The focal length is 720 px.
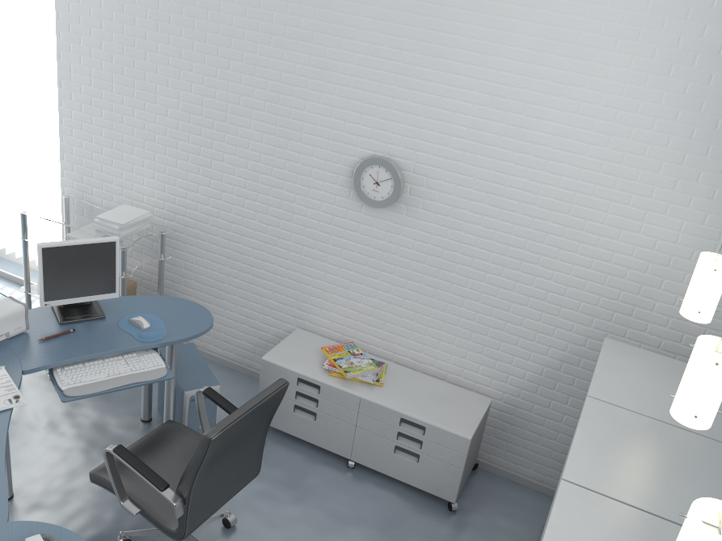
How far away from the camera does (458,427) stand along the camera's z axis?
3665 mm

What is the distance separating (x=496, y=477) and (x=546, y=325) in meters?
0.99

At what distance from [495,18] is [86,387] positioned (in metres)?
2.50

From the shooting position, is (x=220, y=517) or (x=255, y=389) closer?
(x=220, y=517)

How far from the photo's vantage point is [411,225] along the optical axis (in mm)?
3858

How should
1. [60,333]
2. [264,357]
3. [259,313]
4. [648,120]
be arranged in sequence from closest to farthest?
[648,120], [60,333], [264,357], [259,313]

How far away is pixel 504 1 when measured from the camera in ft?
10.8

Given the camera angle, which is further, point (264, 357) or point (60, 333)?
point (264, 357)

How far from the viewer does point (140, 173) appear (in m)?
4.54

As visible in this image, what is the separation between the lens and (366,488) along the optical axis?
387 cm

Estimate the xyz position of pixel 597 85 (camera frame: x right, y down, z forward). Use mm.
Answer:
(1075, -841, 3234)

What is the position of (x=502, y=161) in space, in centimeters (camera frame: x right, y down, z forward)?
(70, -54, 353)

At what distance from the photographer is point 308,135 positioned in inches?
155

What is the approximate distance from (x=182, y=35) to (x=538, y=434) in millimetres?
2999

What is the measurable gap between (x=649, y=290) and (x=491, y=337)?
0.85 meters

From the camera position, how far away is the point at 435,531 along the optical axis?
3.65 meters

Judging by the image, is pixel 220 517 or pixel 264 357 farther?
pixel 264 357

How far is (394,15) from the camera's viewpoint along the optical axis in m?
3.52

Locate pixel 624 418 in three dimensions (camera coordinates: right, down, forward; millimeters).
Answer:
(1010, 567, 2744)

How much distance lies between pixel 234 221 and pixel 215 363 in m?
1.01

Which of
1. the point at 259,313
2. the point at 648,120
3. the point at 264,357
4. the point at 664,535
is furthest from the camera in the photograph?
the point at 259,313

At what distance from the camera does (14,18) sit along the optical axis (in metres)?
4.59

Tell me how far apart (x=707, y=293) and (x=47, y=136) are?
4.18m
